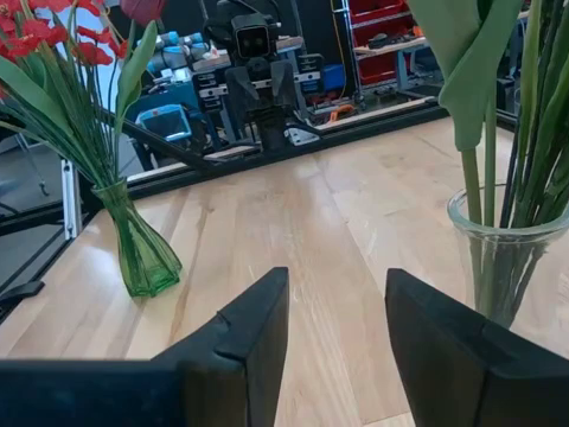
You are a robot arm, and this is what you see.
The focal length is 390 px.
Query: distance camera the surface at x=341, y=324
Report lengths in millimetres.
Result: Around 312 mm.
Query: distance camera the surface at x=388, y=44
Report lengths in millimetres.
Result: Around 3087 mm.
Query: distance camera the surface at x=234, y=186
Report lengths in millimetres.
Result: Around 675 mm.
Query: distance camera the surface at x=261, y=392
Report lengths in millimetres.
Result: Around 68 mm.
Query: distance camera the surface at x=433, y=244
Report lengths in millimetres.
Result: Around 373 mm.
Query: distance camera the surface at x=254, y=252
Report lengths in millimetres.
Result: Around 455 mm.
